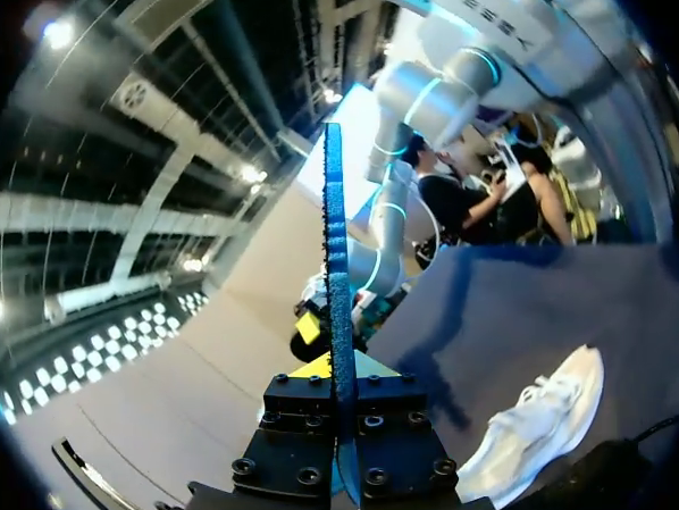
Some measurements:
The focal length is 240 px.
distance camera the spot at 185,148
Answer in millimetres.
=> The spot at 185,148 sits about 3793 millimetres away.
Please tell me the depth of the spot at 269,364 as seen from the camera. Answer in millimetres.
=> That's 2521 millimetres.
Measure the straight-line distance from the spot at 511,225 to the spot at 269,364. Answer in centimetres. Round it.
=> Around 270 centimetres, point to point.
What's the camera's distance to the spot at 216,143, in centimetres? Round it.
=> The depth is 442 centimetres.
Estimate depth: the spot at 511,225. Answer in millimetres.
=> Maybe 1100 millimetres.
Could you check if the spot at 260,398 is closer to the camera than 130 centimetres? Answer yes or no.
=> no
